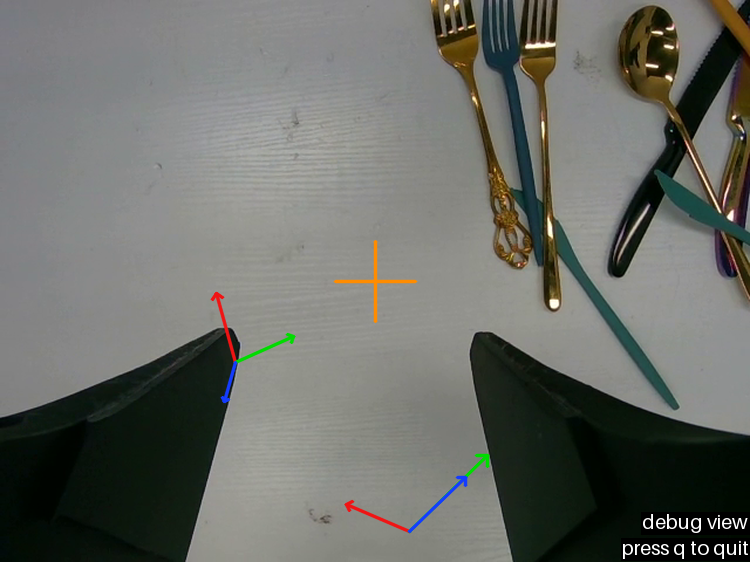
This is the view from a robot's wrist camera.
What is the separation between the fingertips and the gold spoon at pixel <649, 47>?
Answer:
Approx. 27.1 cm.
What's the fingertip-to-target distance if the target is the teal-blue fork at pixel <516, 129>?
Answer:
Approx. 21.6 cm.
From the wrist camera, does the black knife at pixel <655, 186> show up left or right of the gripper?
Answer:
Right.
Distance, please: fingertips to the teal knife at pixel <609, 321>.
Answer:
Approx. 23.1 cm.
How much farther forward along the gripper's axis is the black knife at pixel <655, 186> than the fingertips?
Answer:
Approx. 15.9 cm.
